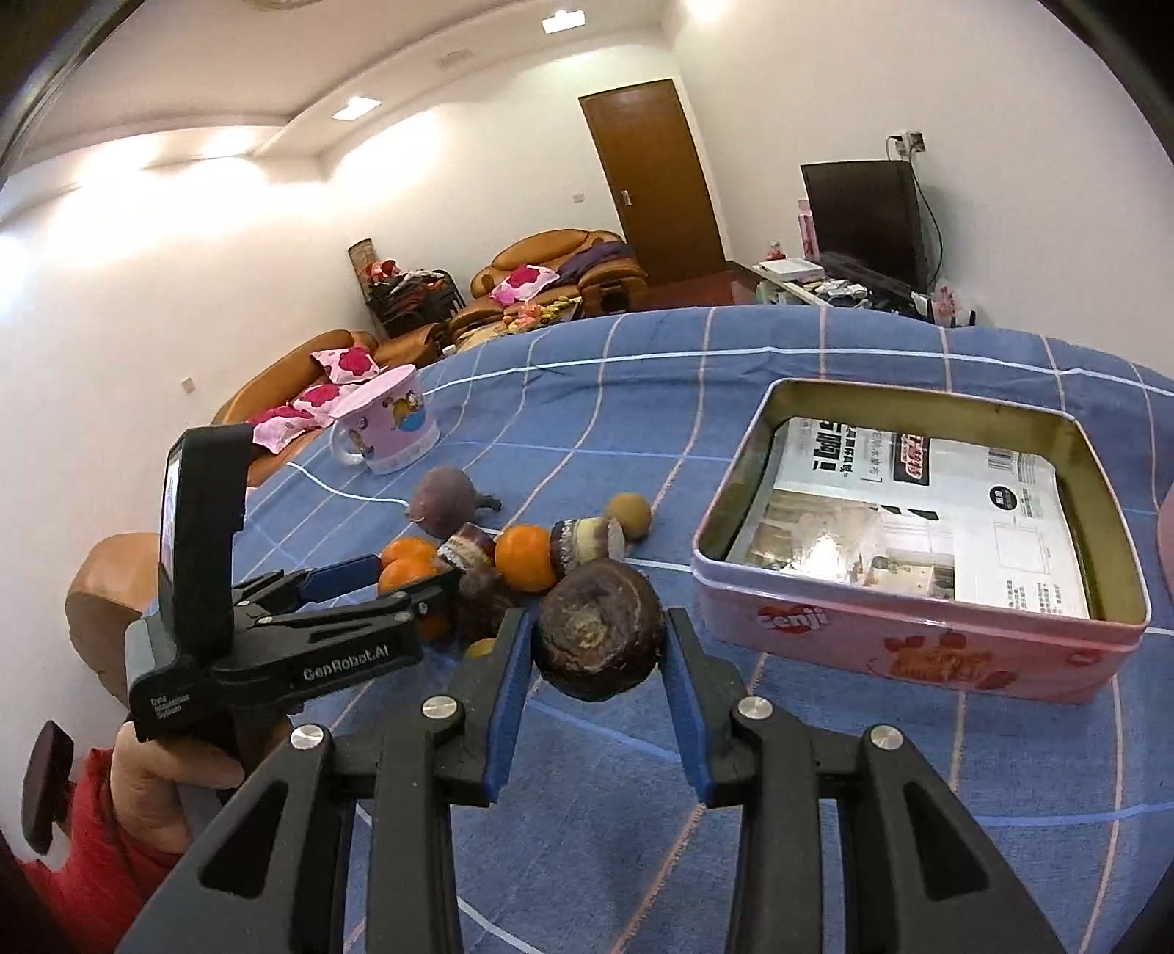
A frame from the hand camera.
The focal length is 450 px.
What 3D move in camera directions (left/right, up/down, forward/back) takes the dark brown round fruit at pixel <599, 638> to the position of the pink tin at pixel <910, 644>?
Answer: 10.9 centimetres to the right, then 1.7 centimetres down, then 1.9 centimetres forward
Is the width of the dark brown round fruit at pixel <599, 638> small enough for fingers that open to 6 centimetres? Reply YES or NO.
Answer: YES
